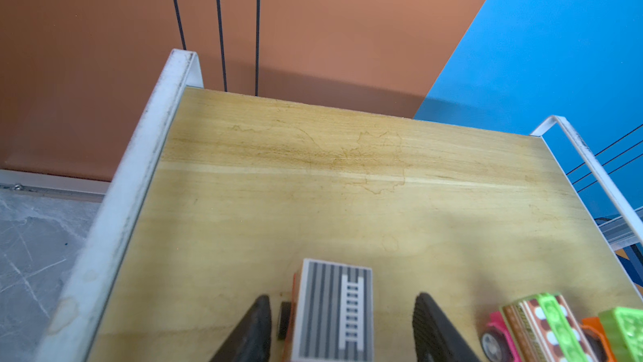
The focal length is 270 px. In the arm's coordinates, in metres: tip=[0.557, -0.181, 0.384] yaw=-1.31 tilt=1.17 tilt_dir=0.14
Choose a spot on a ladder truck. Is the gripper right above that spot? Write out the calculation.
Ladder truck: pixel (331, 316)
Where the gripper would land: (342, 311)
Gap right in the picture ≈ -0.005 m
Gap up in the picture ≈ -0.003 m
Picture right, in the arm's axes = (cos(yaw), sin(yaw)) = (cos(-1.31), sin(-1.31)) = (0.258, -0.966)
Picture up, in the arm's axes = (-sin(yaw), cos(yaw)) = (0.966, 0.258)
Move = gap right * picture right + gap up * picture up = -0.005 * (0.258, -0.966) + (-0.003) * (0.966, 0.258) = (-0.004, 0.004) m
New position = tip + move = (0.557, -0.181) + (-0.004, 0.004) = (0.553, -0.177) m
Distance to move = sqrt((-0.004)^2 + 0.004^2) = 0.006 m
Lined up (within 0.02 m)? 0.006 < 0.02, so yes
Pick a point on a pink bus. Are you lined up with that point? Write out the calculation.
Pink bus: pixel (542, 340)
Where the gripper would land: (342, 311)
Gap right in the picture ≈ 0.081 m
Gap up in the picture ≈ -0.006 m
Picture right, in the arm's axes = (cos(yaw), sin(yaw)) = (cos(-1.31), sin(-1.31)) = (0.258, -0.966)
Picture up, in the arm's axes = (-sin(yaw), cos(yaw)) = (0.966, 0.258)
Move = gap right * picture right + gap up * picture up = 0.081 * (0.258, -0.966) + (-0.006) * (0.966, 0.258) = (0.015, -0.080) m
New position = tip + move = (0.557, -0.181) + (0.015, -0.080) = (0.572, -0.261) m
Distance to move = sqrt(0.015^2 + (-0.080)^2) = 0.081 m
Lined up (within 0.02 m)? 0.081 >= 0.02, so no
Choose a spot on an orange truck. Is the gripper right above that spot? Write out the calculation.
Orange truck: pixel (638, 349)
Where the gripper would land: (342, 311)
Gap right in the picture ≈ 0.138 m
Gap up in the picture ≈ -0.007 m
Picture right, in the arm's axes = (cos(yaw), sin(yaw)) = (cos(-1.31), sin(-1.31)) = (0.258, -0.966)
Picture up, in the arm's axes = (-sin(yaw), cos(yaw)) = (0.966, 0.258)
Move = gap right * picture right + gap up * picture up = 0.138 * (0.258, -0.966) + (-0.007) * (0.966, 0.258) = (0.029, -0.135) m
New position = tip + move = (0.557, -0.181) + (0.029, -0.135) = (0.586, -0.316) m
Distance to move = sqrt(0.029^2 + (-0.135)^2) = 0.138 m
Lined up (within 0.02 m)? 0.138 >= 0.02, so no
